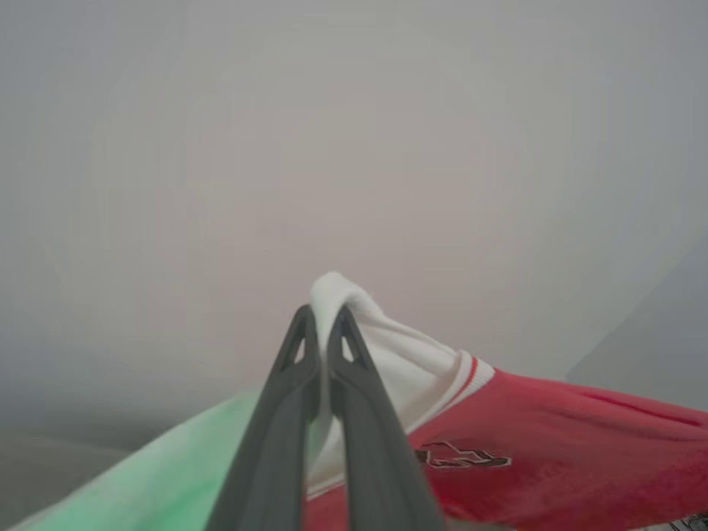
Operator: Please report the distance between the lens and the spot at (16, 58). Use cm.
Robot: roughly 23.7 cm
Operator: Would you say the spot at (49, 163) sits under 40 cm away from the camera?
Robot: yes
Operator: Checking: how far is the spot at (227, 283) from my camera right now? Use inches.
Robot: roughly 14.0 in
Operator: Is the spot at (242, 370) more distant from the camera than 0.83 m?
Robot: no
